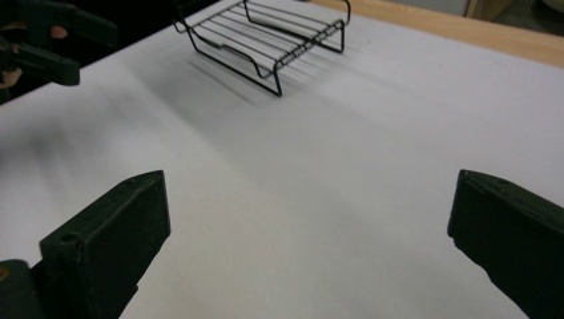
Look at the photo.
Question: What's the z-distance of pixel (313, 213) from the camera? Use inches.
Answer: 8.8 inches

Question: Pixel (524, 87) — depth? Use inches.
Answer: 10.7 inches

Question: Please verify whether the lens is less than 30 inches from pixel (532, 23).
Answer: no

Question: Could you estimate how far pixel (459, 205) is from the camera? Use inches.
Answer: 3.4 inches

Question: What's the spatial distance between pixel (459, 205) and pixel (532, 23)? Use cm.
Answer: 180.3 centimeters

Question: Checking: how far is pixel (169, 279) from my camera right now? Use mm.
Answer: 208 millimeters

